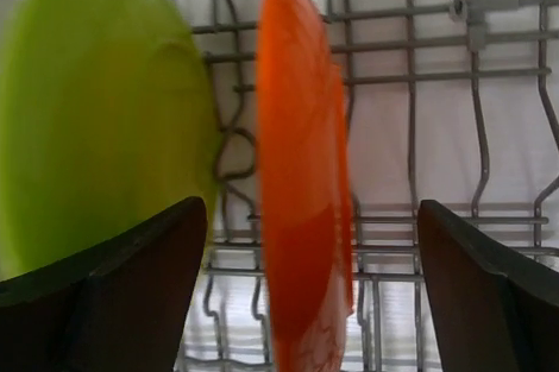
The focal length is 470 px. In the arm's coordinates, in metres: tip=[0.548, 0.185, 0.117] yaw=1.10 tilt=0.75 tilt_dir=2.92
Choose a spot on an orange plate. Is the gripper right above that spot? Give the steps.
Orange plate: at (300, 201)
Where the gripper would land: (309, 209)
Error right in the picture ≈ 0.008 m
Error up in the picture ≈ 0.013 m
Picture right, in the arm's axes = (cos(yaw), sin(yaw)) = (cos(1.10), sin(1.10)) = (0.454, 0.891)
Picture up, in the arm's axes = (-sin(yaw), cos(yaw)) = (-0.891, 0.454)
Move = error right · picture right + error up · picture up = 0.008 · (0.454, 0.891) + 0.013 · (-0.891, 0.454) = (-0.008, 0.013) m
New position = tip + move = (0.548, 0.185) + (-0.008, 0.013) = (0.540, 0.198) m
Distance to move = √((-0.008)² + 0.013²) = 0.015 m
Lined up (within 0.02 m)? 0.015 < 0.02, so yes
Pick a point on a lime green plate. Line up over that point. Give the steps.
Lime green plate: at (92, 106)
Where the gripper would land: (309, 209)
Error right in the picture ≈ -0.050 m
Error up in the picture ≈ 0.034 m
Picture right, in the arm's axes = (cos(yaw), sin(yaw)) = (cos(1.10), sin(1.10)) = (0.454, 0.891)
Picture up, in the arm's axes = (-sin(yaw), cos(yaw)) = (-0.891, 0.454)
Move = error right · picture right + error up · picture up = -0.050 · (0.454, 0.891) + 0.034 · (-0.891, 0.454) = (-0.053, -0.029) m
New position = tip + move = (0.548, 0.185) + (-0.053, -0.029) = (0.495, 0.156) m
Distance to move = √((-0.053)² + (-0.029)²) = 0.060 m
Lined up before moving (within 0.02 m)? 0.060 ≥ 0.02, so no
